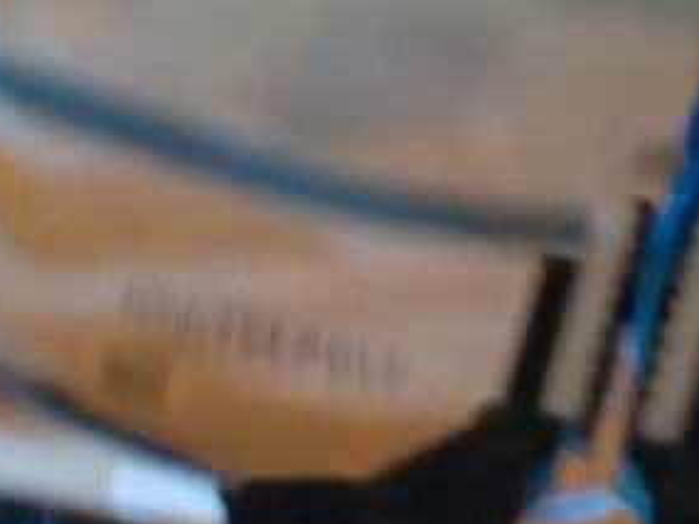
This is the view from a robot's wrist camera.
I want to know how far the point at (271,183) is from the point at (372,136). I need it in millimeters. approximately 38 millimeters
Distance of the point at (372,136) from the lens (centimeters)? approximately 38.0 centimeters
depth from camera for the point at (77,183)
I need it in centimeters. approximately 42.6 centimeters
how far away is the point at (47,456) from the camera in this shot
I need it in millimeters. approximately 567 millimeters
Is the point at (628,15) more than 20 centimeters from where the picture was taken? yes
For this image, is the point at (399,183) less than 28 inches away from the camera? yes
